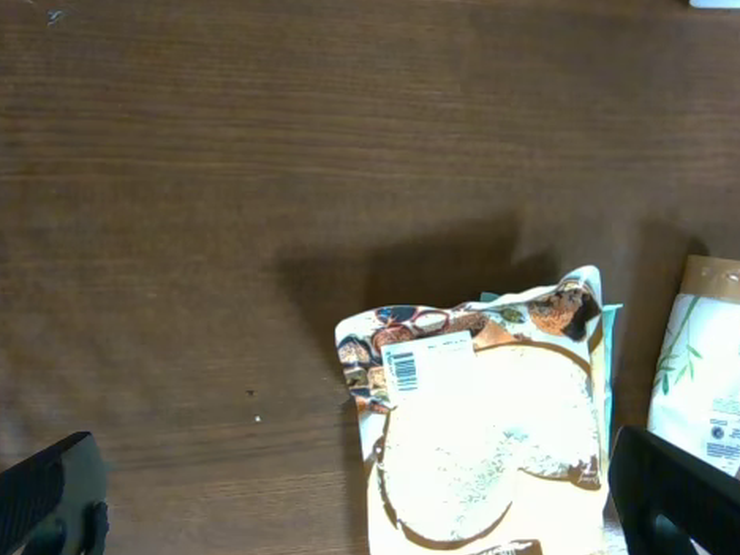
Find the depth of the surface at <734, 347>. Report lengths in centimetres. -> 31.4
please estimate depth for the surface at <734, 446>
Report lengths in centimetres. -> 32.7
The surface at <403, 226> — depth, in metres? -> 0.311
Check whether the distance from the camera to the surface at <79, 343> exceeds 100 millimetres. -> yes
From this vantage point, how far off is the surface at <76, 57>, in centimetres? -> 26.8
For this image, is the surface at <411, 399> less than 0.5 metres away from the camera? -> yes
